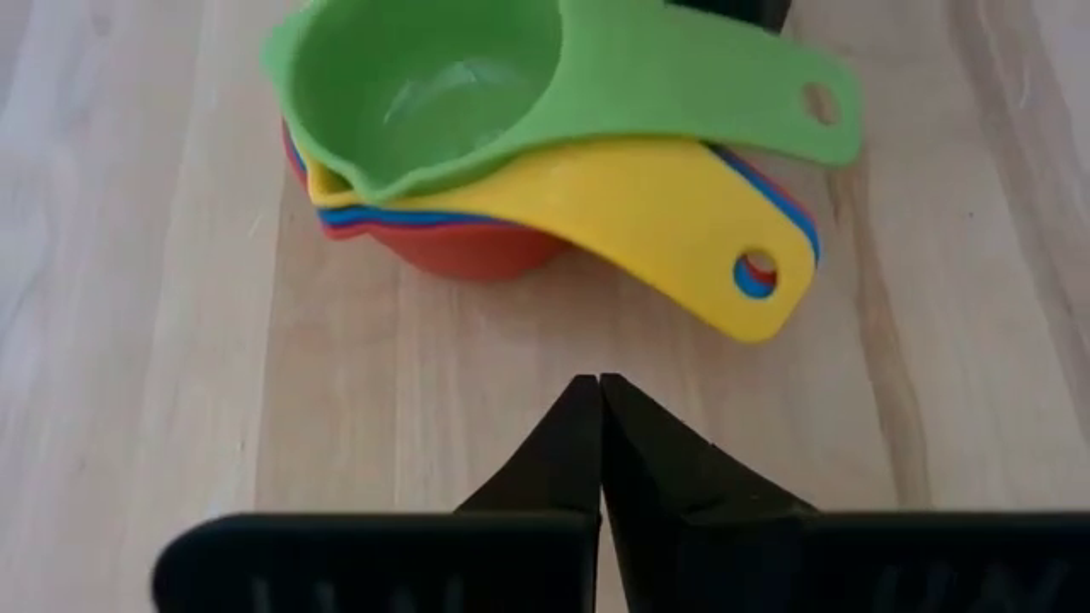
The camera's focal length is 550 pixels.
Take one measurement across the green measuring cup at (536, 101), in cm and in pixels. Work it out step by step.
Physical span ≈ 13.5 cm
Edges: (281, 101), (859, 101)
Apparent span = 859 − 281 = 578 px
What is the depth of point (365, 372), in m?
0.18
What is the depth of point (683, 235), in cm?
11.6
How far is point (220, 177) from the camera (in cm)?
21.1
